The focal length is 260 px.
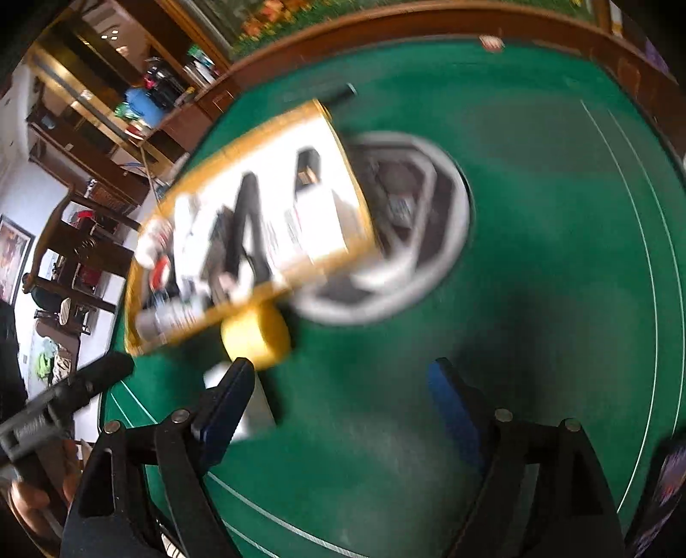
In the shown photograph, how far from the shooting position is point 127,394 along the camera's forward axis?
10.56 inches

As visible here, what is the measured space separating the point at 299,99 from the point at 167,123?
4.668 feet

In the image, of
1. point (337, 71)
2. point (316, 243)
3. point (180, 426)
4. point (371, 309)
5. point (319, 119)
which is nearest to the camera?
point (180, 426)

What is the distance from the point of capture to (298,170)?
0.703ft

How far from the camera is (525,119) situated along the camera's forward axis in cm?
18.0

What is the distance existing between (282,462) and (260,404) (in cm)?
5.0

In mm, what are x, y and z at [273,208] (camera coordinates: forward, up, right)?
(237, 75, -65)

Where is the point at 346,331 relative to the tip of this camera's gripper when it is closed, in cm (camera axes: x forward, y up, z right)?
(5.0, 0.7, 0.2)

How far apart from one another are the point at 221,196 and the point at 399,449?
30.3cm

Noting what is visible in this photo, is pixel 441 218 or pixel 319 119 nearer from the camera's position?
pixel 441 218

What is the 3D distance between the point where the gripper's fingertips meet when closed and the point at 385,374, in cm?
4.3

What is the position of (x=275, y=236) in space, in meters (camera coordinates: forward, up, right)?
(0.180, 0.037, -0.048)

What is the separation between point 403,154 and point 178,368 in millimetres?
314

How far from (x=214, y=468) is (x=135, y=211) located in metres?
4.03

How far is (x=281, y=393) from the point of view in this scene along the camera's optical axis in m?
0.18

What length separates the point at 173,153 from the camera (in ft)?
5.15

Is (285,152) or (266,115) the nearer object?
(285,152)

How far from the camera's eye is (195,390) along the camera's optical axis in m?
0.21

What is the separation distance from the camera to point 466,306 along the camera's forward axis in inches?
6.05

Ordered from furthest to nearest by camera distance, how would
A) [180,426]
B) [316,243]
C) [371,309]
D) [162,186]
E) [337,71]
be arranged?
[162,186]
[337,71]
[371,309]
[316,243]
[180,426]

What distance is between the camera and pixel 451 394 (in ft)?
0.28

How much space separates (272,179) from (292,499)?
0.29 m

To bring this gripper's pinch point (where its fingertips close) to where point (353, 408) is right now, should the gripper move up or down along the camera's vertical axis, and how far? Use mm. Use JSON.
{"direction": "down", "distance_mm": 42}

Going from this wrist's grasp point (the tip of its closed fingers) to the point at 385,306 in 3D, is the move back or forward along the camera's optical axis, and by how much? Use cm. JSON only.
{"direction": "forward", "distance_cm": 4.5}

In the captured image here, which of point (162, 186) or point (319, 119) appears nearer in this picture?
point (319, 119)

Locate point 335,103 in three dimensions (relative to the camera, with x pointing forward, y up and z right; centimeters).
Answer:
(28.8, 24.5, -1.0)

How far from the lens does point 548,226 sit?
146 millimetres
